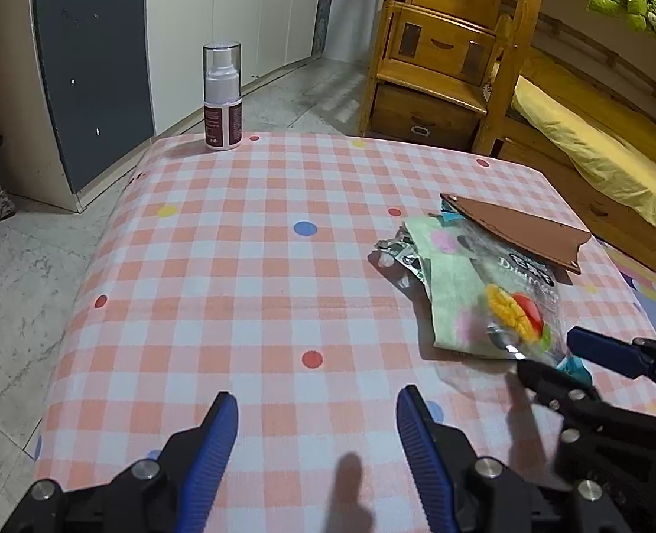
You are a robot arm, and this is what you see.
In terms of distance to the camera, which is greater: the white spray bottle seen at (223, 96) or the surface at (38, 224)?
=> The surface at (38, 224).
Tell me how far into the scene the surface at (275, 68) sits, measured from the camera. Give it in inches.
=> 70.4 inches.
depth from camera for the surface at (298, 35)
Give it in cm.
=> 186.5 centimeters.
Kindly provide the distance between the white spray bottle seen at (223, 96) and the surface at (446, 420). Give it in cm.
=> 28.6 centimeters.
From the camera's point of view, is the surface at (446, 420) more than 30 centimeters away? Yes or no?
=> No.
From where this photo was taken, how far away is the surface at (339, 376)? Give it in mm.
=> 164 millimeters.
